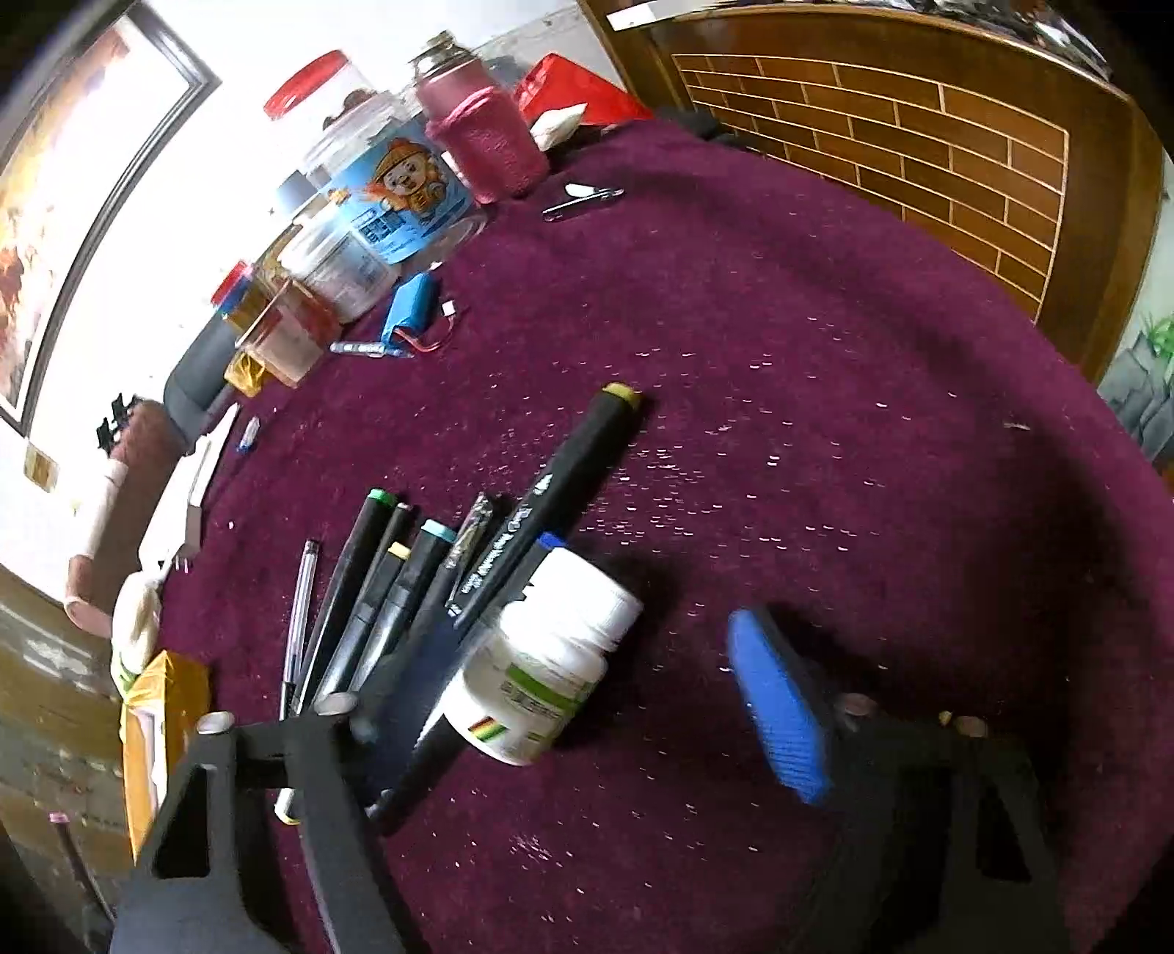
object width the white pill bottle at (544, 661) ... 0.03 m
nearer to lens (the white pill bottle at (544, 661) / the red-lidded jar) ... the white pill bottle
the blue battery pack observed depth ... 0.28 m
